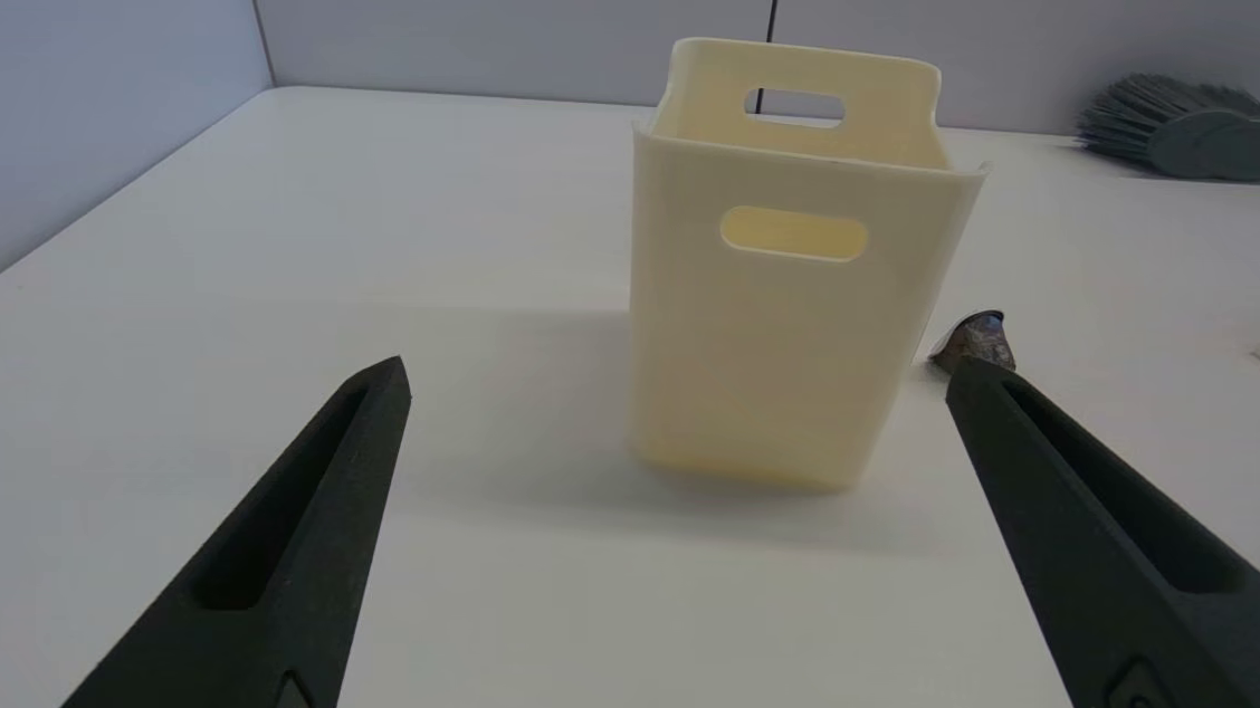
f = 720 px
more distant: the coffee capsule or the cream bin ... the coffee capsule
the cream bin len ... 0.16 m
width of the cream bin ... 0.09 m
